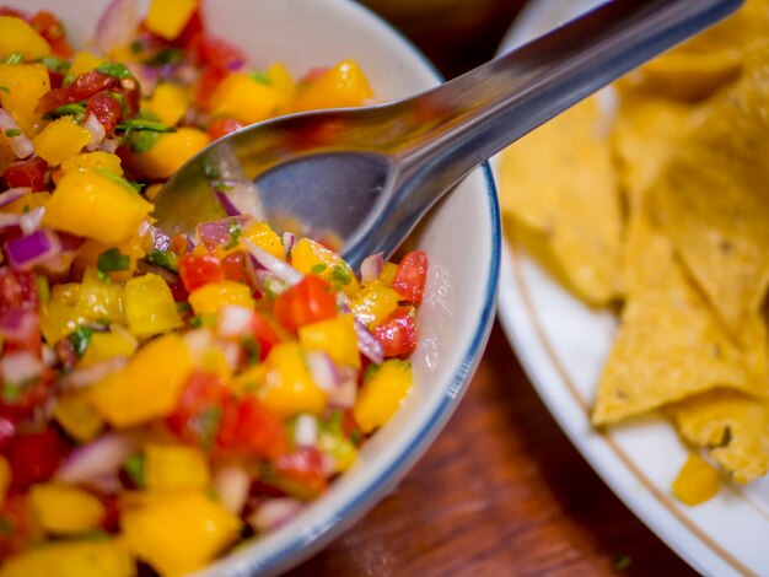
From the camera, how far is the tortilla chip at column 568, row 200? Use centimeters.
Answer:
36.9 centimeters
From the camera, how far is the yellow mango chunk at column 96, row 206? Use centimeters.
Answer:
24.6 centimeters
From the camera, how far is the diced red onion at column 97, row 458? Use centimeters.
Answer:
23.3 centimeters
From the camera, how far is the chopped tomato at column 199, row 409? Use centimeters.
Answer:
22.9 centimeters
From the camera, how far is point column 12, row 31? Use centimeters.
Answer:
28.5 centimeters
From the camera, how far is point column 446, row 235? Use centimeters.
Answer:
27.5 centimeters
